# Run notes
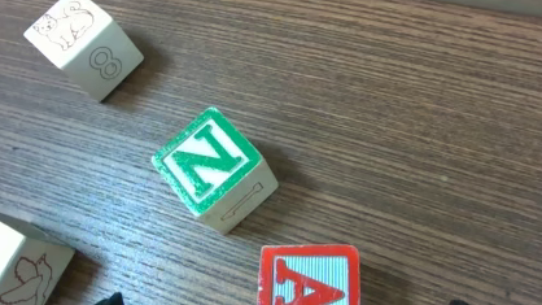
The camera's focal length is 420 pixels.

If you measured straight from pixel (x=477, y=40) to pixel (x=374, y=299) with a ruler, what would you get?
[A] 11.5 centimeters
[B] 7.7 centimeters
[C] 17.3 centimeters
[A]
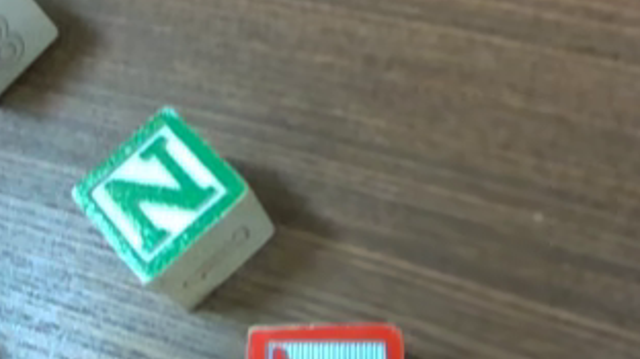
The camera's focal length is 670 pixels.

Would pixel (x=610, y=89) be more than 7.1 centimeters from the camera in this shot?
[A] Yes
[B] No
[A]
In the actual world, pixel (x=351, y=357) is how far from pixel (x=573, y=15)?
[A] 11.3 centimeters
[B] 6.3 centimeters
[A]
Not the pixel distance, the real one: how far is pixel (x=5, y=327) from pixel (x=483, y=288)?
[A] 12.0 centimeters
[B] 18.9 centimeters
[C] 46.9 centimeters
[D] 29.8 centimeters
[A]
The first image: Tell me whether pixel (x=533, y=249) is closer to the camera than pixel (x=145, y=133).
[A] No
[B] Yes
[B]
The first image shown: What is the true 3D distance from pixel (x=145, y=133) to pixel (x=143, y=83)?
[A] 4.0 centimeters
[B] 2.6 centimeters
[B]
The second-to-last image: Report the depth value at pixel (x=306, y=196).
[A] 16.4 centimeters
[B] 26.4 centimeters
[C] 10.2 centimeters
[A]
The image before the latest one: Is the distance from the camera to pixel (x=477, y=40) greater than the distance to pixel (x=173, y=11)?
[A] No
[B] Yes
[A]
